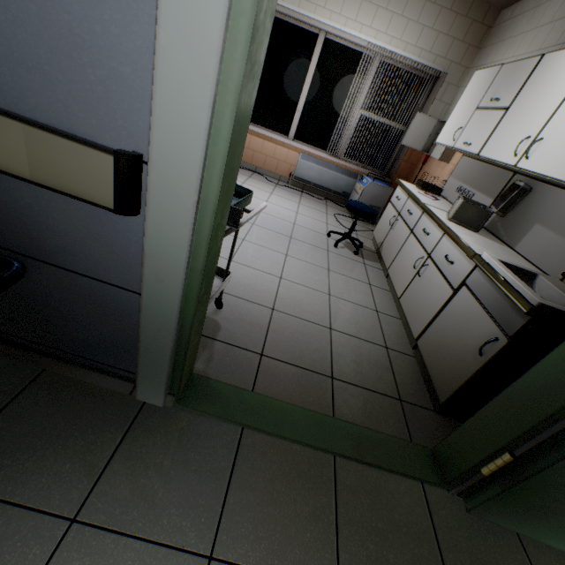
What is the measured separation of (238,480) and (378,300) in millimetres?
2198

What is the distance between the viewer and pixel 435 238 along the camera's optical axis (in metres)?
2.59

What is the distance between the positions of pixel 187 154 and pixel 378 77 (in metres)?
5.38

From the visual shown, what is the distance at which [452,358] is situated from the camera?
74.9 inches

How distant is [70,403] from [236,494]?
0.85 meters

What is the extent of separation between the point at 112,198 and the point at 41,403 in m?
1.05

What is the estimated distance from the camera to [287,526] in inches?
46.0

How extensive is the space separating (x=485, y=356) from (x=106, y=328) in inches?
78.9

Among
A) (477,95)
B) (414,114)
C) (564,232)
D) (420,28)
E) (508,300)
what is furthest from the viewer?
(414,114)

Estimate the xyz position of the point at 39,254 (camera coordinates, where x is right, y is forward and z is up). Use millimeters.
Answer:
(-890, 1033, 102)

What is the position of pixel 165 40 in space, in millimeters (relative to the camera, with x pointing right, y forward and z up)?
(-263, 635, 545)

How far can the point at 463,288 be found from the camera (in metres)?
2.03

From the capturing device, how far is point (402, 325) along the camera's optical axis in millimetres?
2717

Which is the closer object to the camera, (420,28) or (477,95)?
(477,95)

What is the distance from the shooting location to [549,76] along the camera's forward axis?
2.12m

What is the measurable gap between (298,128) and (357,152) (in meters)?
1.18

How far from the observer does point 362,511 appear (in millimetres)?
1303

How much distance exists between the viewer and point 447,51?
434 centimetres

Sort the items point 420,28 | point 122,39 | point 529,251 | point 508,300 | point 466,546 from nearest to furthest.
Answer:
point 122,39, point 466,546, point 508,300, point 529,251, point 420,28

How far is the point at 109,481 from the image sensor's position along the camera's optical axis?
1.10 metres

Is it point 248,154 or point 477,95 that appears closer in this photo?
point 477,95

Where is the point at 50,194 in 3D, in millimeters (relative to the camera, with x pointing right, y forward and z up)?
(-740, 902, 280)
